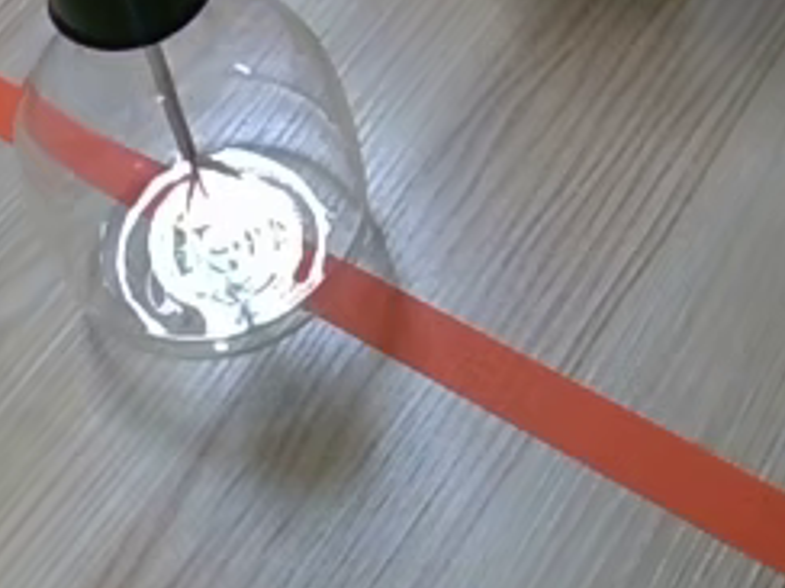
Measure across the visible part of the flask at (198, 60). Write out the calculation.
True span ≈ 7.8 cm
Endpoints: (18, 121), (302, 26)
Span in pixels = √((302 - 18)² + (121 - 26)²) = 299 px
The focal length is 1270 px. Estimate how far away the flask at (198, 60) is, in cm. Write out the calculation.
Distance = focal length × true span / span in pixels = 1270 × 7.8 / 299 = 33.1 cm
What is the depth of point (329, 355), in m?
0.369
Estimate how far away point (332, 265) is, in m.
0.375
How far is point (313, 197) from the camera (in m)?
0.348
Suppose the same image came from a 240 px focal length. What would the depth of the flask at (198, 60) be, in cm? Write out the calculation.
Distance = focal length × true span / span in pixels = 240 × 7.8 / 299 = 6.3 cm
